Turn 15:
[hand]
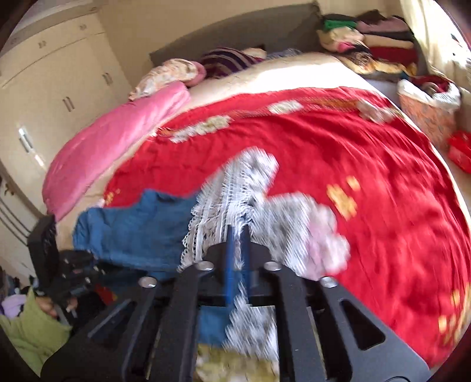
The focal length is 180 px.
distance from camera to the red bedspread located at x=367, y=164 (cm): 23.1
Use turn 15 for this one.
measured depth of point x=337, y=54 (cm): 103.7
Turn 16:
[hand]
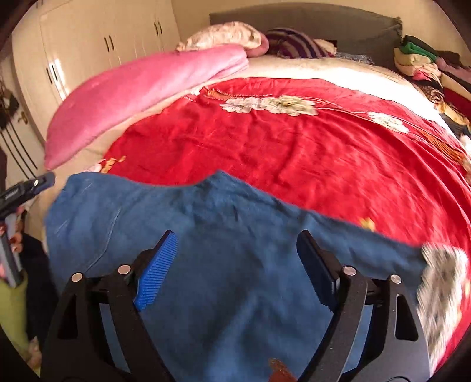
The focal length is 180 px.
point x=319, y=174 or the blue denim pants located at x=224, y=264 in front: blue denim pants located at x=224, y=264
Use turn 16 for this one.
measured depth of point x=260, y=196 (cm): 17.2
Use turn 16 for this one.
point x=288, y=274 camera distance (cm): 11.5
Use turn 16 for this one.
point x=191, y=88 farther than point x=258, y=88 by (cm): 20.4
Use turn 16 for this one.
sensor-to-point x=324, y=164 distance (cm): 19.9
